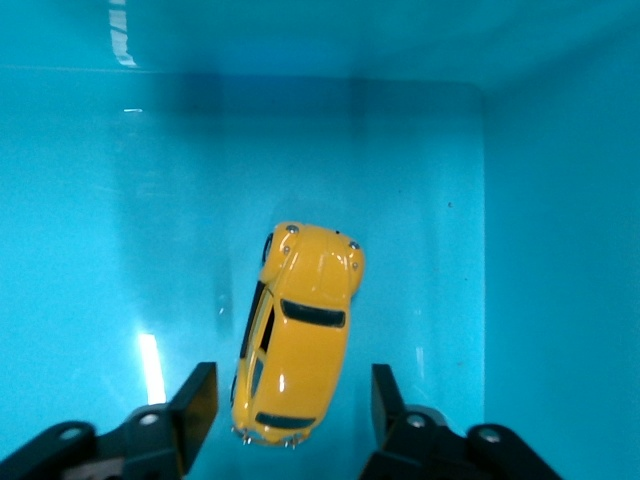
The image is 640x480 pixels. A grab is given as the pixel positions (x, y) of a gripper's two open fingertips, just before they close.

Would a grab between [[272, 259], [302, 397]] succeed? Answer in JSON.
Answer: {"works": false, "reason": "too_narrow"}

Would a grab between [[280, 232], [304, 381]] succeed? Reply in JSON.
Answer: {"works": false, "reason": "too_narrow"}

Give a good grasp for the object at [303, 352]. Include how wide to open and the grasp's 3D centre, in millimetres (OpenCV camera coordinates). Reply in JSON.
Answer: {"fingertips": [[216, 309], [352, 349]], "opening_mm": 74, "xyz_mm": [-17, 45, 194]}

